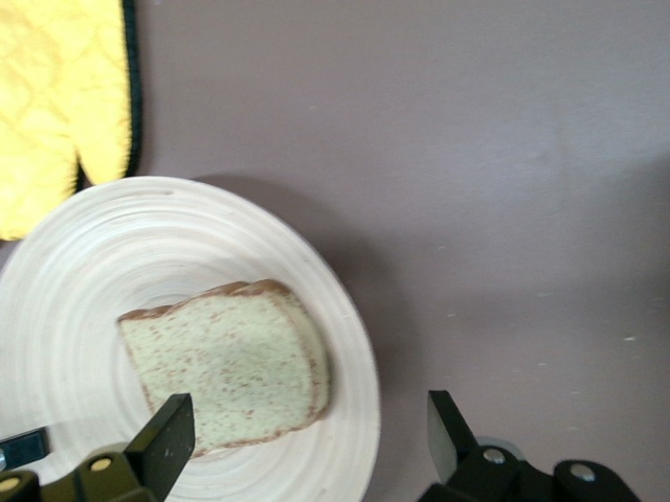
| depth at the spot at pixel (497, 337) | 268 mm |
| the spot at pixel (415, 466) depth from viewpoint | 290 mm |
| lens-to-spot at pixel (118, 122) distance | 296 mm |
